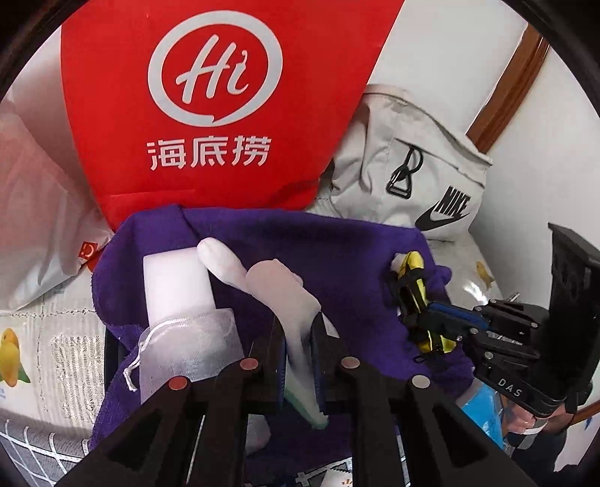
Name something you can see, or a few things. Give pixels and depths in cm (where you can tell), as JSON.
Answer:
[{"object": "pouch", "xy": [413, 277], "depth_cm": 18.4}, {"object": "white glove", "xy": [279, 296], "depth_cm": 11.3}, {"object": "mesh drawstring bag", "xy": [188, 348]}]

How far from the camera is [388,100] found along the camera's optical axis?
0.614 ft

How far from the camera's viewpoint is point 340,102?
143 mm

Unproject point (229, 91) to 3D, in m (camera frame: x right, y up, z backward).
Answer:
(-0.043, 0.108, -0.114)

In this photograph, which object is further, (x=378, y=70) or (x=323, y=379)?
(x=378, y=70)

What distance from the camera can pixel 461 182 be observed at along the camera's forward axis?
0.254 m

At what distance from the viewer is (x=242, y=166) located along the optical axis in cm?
17.3

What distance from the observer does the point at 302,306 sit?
111 mm

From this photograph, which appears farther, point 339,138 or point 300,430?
point 339,138

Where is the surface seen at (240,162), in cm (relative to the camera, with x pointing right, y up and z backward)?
(-4.4, 7.9, -17.0)

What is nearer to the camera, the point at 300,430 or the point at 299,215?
the point at 300,430

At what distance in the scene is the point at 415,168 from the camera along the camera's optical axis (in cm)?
22.6

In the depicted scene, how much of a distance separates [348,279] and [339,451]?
0.553ft

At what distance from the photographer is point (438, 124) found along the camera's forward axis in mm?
201

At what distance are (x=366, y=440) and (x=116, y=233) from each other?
0.683ft

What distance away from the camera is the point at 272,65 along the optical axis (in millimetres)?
105

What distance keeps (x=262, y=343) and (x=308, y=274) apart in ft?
0.444

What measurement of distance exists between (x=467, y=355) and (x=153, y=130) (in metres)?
0.277
